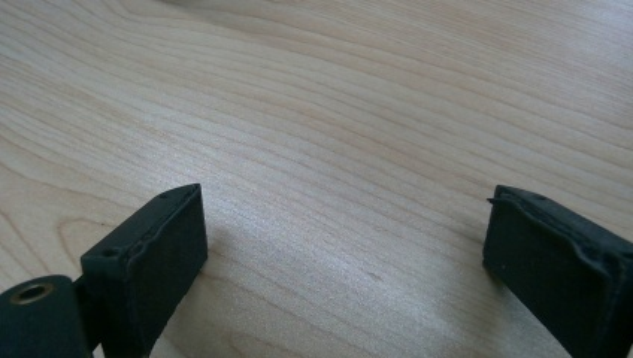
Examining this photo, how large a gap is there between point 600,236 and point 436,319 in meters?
0.052

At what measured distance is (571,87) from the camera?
13.7 centimetres

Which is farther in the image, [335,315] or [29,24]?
[29,24]

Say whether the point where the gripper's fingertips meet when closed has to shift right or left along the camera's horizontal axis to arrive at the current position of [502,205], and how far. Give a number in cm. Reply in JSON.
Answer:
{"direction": "right", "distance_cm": 3.8}

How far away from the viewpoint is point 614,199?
0.379ft

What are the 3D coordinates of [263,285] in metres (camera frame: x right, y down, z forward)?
(-0.017, 0.034, 0.104)

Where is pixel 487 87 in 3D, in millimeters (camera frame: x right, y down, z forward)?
(74, -40, 138)

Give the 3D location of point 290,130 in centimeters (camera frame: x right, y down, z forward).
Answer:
(-1.0, -2.0, 12.9)

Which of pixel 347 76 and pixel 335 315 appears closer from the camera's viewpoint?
pixel 335 315

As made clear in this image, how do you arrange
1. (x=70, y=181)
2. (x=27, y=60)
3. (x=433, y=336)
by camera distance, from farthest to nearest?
(x=27, y=60), (x=70, y=181), (x=433, y=336)

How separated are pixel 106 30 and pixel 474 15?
0.588 ft

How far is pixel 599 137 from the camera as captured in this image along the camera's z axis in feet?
0.413

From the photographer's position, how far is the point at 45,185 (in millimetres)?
119

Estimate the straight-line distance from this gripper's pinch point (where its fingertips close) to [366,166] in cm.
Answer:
2.0

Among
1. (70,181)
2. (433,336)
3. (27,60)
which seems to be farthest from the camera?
(27,60)

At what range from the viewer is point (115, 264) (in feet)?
0.191

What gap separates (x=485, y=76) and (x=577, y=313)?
0.108 meters

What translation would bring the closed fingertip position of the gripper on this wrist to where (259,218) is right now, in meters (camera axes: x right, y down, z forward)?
(-0.029, 0.005, 0.002)

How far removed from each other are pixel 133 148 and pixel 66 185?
27 mm

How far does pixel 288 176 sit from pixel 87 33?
12.6 cm

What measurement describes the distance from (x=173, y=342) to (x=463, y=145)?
12.1cm

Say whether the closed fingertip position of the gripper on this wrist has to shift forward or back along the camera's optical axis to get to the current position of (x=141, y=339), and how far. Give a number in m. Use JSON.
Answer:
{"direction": "back", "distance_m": 0.049}

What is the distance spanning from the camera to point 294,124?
0.428 ft

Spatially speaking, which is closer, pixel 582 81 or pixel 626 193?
pixel 626 193

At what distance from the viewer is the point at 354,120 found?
0.431ft

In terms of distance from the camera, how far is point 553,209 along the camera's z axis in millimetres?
72

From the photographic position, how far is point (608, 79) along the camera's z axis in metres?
0.139
